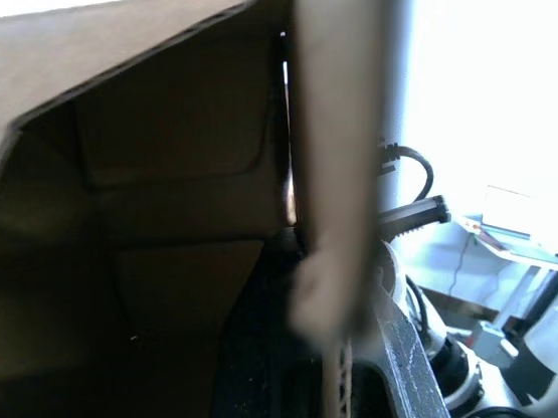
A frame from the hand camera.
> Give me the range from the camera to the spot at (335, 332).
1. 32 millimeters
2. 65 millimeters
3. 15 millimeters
2
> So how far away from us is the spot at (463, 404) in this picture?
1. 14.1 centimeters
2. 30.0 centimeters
2
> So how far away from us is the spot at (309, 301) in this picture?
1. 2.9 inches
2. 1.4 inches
1
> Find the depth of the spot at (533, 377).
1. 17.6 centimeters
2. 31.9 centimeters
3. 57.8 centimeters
2
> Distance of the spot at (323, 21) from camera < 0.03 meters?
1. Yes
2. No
2
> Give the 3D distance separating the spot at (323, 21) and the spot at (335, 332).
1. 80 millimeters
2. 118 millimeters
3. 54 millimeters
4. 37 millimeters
3
